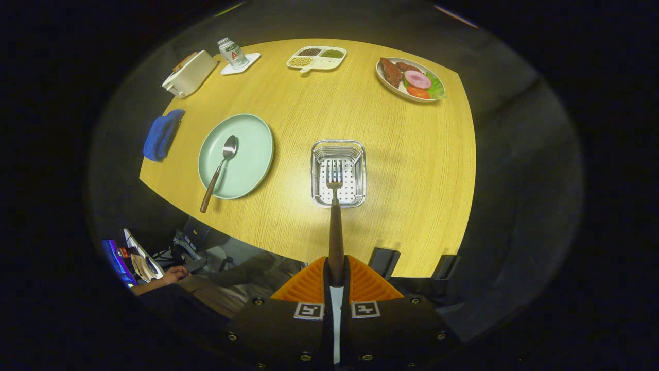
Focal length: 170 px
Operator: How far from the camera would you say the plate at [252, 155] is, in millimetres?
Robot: Depth: 332 mm.
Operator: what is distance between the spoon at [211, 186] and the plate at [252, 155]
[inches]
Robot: About 4.8 in apart.
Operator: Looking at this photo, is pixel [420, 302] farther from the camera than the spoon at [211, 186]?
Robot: No
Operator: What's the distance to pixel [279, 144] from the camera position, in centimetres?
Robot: Around 33.5 cm.
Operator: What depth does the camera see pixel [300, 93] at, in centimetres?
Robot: Looks like 34.5 cm.
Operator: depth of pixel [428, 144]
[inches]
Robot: Somewhere near 12.7 in.
